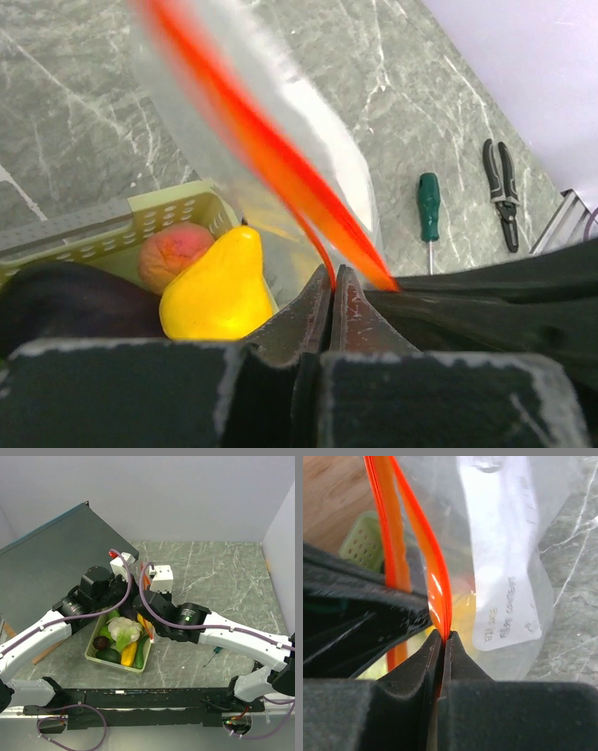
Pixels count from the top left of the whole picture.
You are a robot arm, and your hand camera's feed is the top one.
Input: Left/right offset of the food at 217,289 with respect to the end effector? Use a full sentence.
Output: Taken left-right from the claw, the food at 217,289 is located 0.082 m left.
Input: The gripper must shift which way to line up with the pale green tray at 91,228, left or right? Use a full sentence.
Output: Compared with the jaws, the pale green tray at 91,228 is off to the left.
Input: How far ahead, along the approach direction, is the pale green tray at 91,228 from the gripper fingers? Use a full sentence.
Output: Moving straight along its axis, the tool tip reaches the level of the pale green tray at 91,228 after 0.084 m.
